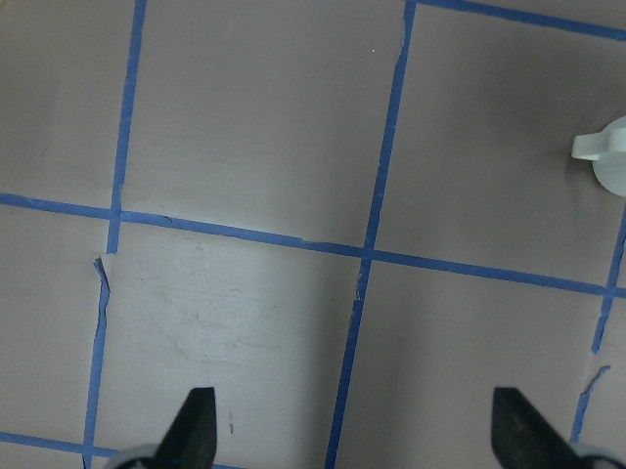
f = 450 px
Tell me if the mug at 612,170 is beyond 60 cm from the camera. No
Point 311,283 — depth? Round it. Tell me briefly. Close to 44 cm.
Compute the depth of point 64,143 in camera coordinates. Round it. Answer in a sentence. Its depth is about 42 cm.
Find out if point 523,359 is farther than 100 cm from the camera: No
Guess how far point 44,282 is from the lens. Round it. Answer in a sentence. That's 44 cm.
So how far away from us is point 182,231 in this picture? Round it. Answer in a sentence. The depth is 43 cm.
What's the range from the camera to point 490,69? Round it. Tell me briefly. Around 42 cm.
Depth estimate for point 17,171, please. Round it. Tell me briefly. Somewhere near 42 cm.
